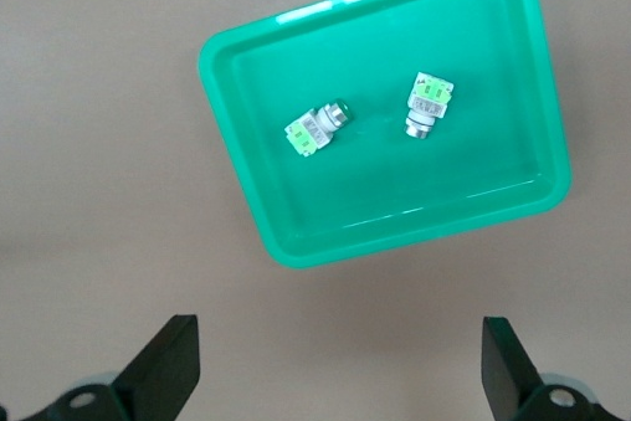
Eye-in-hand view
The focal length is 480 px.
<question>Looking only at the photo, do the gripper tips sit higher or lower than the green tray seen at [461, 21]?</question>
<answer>lower</answer>
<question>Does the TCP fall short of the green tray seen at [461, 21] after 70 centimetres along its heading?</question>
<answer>nope</answer>
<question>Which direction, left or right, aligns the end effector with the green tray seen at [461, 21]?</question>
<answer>right</answer>
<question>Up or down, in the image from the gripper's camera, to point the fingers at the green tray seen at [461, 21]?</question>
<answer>up</answer>
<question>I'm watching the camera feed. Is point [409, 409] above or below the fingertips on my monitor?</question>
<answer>below</answer>
